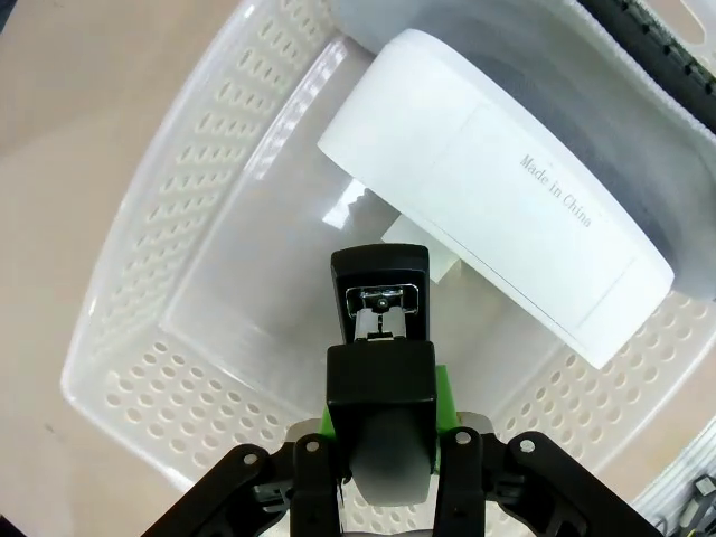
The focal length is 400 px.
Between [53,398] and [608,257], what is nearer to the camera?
[608,257]

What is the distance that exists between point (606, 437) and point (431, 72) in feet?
0.526

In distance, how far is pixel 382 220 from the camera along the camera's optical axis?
0.189 meters

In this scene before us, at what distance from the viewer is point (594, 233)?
11.6 cm

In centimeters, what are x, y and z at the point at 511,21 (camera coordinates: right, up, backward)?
(4.1, 7.5, -9.2)

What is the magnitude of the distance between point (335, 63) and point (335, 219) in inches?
2.93

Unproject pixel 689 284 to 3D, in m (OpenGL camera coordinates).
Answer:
(0.133, 0.001, -0.129)

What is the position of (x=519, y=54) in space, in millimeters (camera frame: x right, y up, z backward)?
(46, 70, -102)

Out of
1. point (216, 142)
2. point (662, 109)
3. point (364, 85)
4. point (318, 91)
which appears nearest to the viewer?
point (662, 109)

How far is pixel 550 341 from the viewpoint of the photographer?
206 millimetres

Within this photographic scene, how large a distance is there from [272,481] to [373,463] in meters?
0.035

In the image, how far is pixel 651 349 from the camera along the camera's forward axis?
14.7 cm

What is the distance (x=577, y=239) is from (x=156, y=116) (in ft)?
0.648

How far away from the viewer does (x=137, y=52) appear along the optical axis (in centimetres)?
16.3

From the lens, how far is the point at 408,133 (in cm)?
11.0

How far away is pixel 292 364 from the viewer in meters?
0.215

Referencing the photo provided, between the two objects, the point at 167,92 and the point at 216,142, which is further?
the point at 167,92

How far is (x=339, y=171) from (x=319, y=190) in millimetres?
13

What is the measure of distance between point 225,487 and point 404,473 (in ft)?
0.193

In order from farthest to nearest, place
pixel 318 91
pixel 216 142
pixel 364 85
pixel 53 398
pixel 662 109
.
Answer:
pixel 53 398, pixel 318 91, pixel 216 142, pixel 364 85, pixel 662 109

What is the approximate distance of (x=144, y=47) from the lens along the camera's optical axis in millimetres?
162

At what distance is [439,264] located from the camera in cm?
17.6
